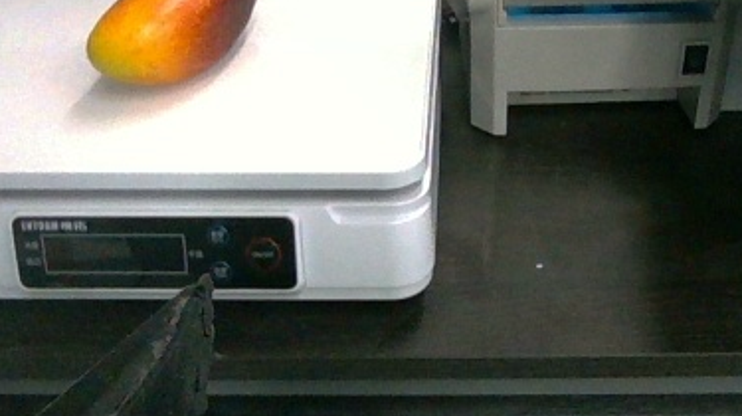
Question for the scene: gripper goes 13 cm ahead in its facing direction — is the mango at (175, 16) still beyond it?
yes
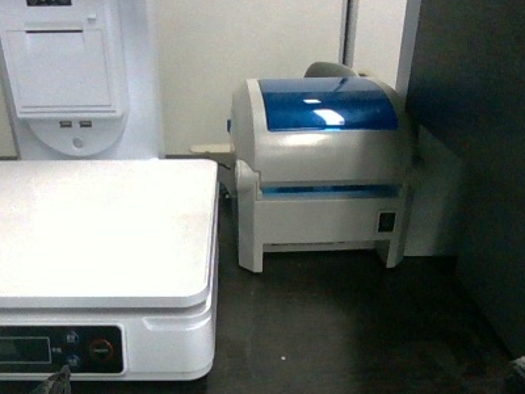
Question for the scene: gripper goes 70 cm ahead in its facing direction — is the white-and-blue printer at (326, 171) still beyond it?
no
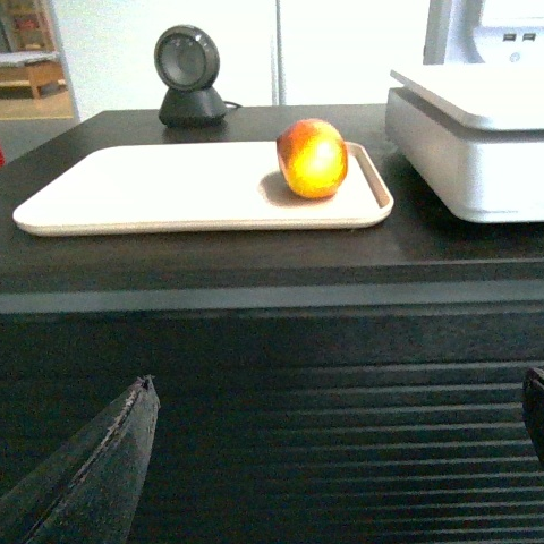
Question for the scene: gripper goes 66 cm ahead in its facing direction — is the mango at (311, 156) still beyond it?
no
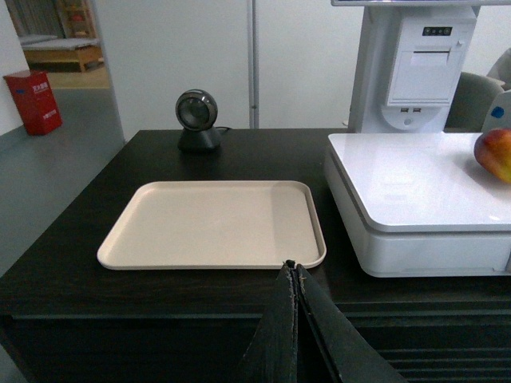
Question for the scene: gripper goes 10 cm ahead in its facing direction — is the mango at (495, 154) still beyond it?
yes
